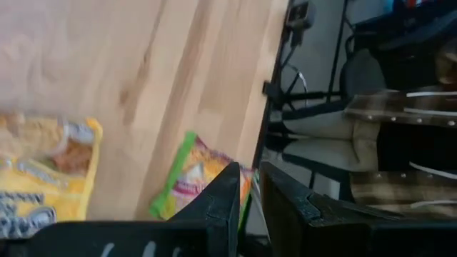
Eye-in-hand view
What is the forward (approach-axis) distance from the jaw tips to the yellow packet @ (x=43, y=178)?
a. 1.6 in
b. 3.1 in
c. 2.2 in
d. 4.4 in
b
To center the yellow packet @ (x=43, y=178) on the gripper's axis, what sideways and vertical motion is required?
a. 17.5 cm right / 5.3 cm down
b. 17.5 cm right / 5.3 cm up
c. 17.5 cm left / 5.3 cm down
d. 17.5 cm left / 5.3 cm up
c
